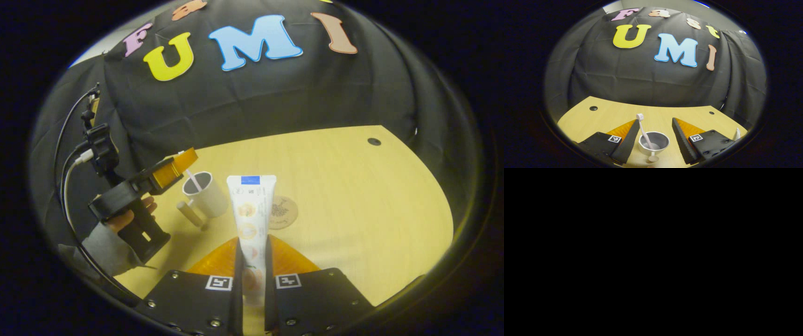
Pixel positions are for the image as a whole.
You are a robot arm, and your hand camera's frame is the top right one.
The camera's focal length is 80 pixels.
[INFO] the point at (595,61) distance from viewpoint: 48 cm
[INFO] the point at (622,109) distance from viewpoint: 42 cm
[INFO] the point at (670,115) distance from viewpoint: 42 cm
